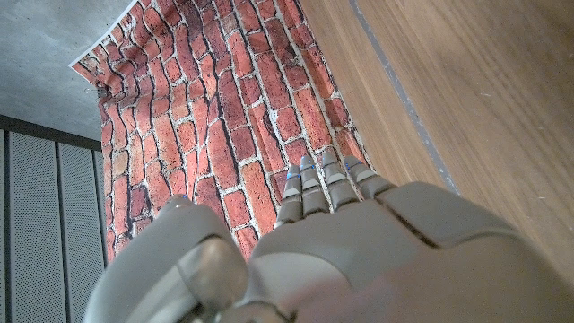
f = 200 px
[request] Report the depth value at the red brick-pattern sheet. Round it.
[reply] Approximately 63 cm.
